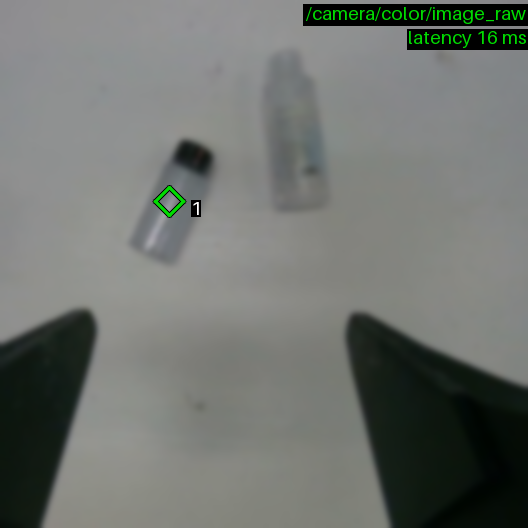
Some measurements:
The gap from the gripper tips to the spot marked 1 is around 18.5 cm.
